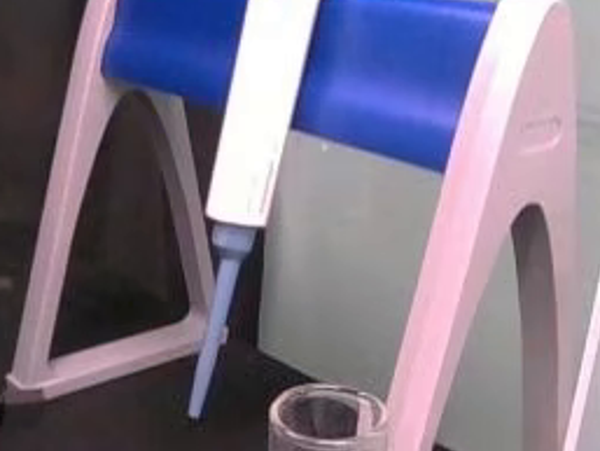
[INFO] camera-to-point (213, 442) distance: 54.6 cm
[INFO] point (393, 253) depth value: 95.5 cm
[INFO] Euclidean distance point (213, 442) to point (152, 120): 20.7 cm
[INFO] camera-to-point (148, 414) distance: 57.2 cm
